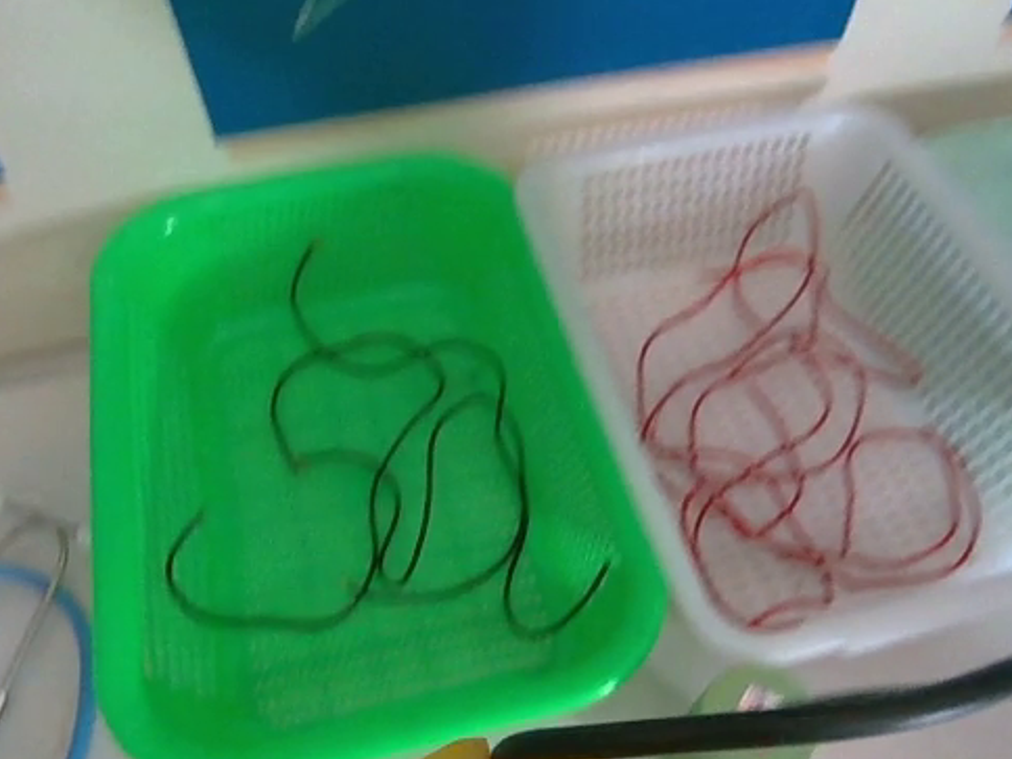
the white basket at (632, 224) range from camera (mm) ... 571
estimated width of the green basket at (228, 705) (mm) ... 255
